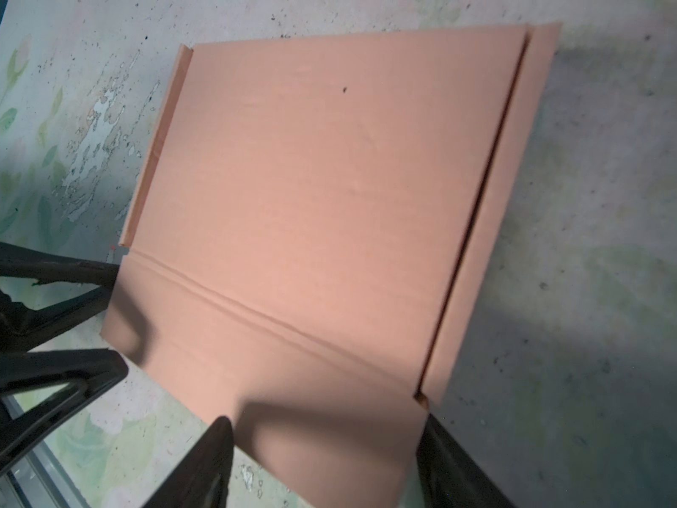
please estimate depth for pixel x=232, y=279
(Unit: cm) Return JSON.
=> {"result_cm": 10.6}
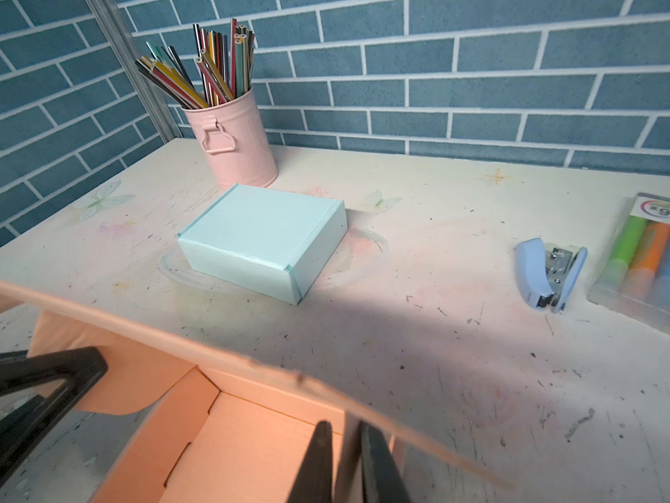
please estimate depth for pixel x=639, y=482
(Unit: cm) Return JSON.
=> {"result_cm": 15.4}
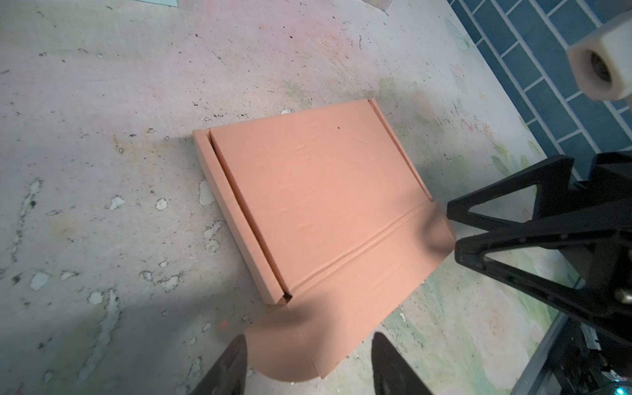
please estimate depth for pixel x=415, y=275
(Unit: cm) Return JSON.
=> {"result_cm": 15.6}
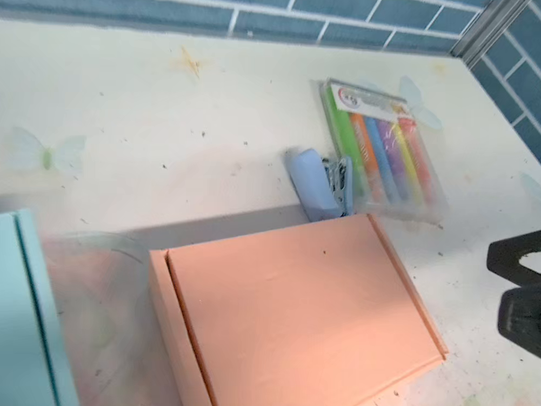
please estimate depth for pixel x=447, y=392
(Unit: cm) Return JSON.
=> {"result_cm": 25.1}
